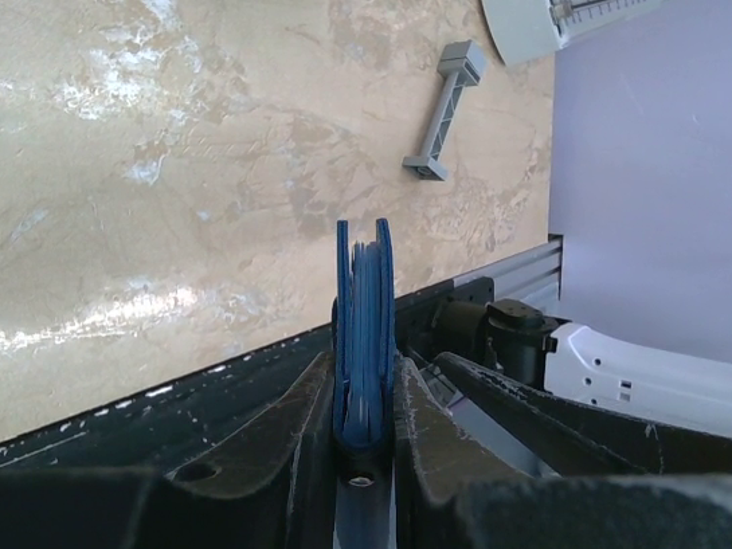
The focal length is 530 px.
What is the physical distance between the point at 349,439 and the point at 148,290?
27.1 cm

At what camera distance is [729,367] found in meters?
0.37

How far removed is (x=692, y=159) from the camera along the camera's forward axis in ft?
2.01

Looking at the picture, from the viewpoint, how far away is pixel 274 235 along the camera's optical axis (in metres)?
0.41

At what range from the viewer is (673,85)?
0.61 metres

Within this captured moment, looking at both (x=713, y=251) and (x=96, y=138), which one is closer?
(x=96, y=138)

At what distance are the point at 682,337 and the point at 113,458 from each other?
0.67 m

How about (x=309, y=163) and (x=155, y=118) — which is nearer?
(x=155, y=118)

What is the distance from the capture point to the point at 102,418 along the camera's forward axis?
333 millimetres

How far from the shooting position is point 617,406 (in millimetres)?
397

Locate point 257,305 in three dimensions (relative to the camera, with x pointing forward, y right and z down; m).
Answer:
(0.405, -0.083, 0.024)

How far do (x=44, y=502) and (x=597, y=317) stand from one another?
2.629ft

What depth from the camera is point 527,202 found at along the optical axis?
682mm

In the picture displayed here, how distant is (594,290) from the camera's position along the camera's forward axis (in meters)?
0.74

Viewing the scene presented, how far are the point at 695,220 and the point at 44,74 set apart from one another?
26.57 inches

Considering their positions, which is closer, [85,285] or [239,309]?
[85,285]

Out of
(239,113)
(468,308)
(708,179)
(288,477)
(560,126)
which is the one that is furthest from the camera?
(560,126)

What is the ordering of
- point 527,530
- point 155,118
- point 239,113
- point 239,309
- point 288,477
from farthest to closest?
point 239,309, point 239,113, point 155,118, point 288,477, point 527,530

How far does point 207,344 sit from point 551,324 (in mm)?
293

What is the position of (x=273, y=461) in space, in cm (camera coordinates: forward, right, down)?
(7.7, -1.3, 2.7)

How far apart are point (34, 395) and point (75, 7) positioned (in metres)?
0.22

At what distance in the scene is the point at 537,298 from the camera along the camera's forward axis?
2.415 feet

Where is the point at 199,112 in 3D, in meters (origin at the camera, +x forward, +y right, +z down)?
(0.350, -0.109, -0.107)
